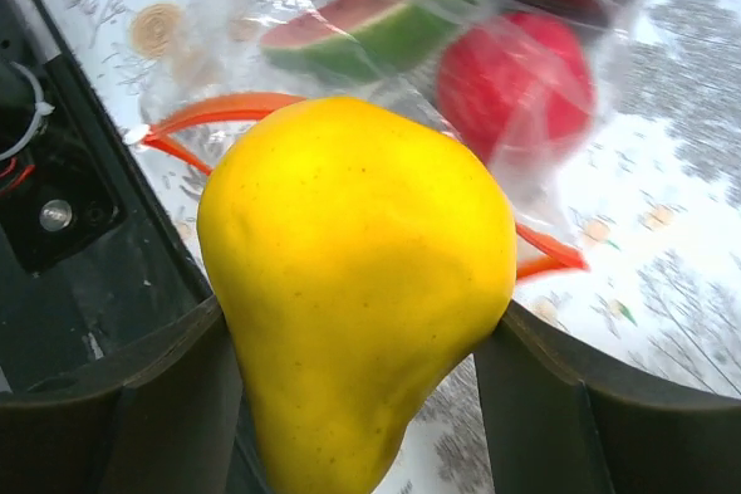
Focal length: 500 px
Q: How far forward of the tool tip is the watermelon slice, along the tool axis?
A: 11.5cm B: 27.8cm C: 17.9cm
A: C
